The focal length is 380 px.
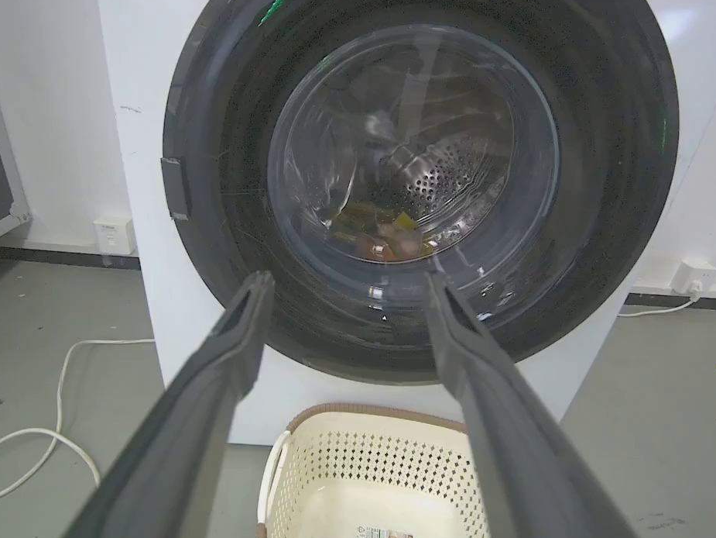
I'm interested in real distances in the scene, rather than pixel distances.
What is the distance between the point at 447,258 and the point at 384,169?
0.14 meters

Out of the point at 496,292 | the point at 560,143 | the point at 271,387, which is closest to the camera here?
the point at 560,143

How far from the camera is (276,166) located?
41.4cm

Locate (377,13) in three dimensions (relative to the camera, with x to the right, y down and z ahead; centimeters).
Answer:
(1.7, -22.5, 32.6)

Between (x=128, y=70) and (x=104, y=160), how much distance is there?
72.6 cm

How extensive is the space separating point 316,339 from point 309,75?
0.29 metres

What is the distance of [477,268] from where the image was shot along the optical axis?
0.47m

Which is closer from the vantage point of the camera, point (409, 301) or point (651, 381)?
point (409, 301)

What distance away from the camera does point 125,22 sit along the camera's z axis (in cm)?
32.8

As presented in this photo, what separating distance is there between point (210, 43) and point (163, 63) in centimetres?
6.5

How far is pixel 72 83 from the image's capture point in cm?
83.6

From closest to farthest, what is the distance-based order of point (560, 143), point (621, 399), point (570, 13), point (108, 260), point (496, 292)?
point (570, 13) → point (560, 143) → point (496, 292) → point (621, 399) → point (108, 260)

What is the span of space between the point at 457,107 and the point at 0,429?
886 mm

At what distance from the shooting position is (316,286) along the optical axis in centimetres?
46.2

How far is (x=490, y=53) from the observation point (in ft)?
1.14

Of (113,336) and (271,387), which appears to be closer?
(271,387)

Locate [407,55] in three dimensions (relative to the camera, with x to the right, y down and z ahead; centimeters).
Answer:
(4.7, -20.6, 36.0)

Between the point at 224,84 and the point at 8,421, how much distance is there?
73.1cm

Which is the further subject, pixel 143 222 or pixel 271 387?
pixel 271 387

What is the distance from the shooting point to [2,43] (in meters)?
0.78

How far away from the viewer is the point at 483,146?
1.382 ft

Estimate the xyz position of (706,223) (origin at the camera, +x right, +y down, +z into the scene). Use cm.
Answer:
(96.5, -12.5, 103.0)

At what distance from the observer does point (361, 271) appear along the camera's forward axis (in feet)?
1.60
